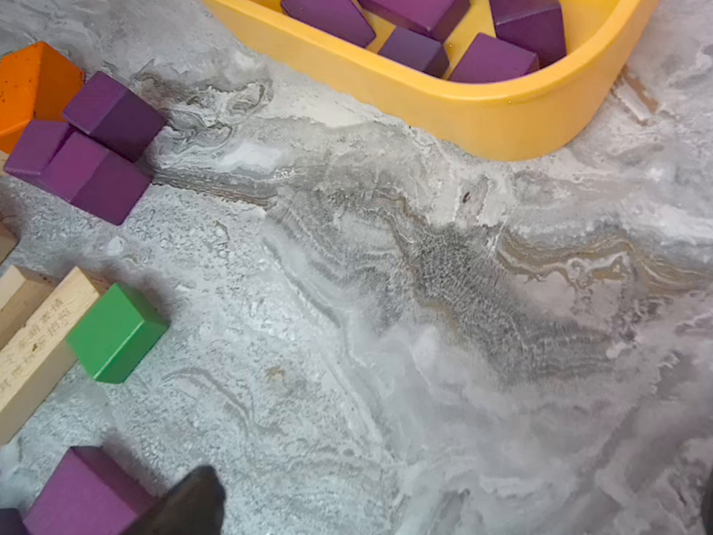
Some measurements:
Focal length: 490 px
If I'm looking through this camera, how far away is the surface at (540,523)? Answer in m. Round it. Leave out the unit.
0.16

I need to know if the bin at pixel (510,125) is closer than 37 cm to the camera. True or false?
True.

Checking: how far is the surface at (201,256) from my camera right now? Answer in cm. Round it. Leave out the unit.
26

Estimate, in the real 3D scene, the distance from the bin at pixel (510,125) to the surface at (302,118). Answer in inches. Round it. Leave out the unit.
5

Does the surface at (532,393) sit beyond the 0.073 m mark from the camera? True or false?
True.

